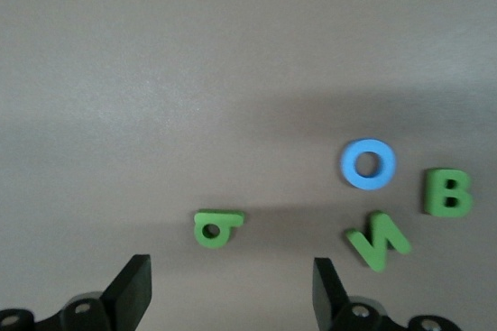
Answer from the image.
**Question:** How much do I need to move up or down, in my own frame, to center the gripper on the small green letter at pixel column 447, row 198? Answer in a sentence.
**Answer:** The small green letter at pixel column 447, row 198 is 2.3 centimetres up.

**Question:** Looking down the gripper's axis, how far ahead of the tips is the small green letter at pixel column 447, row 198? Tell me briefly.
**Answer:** 6.8 centimetres forward.

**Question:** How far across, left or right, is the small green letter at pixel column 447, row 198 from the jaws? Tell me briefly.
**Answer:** Just about 13.8 centimetres right.

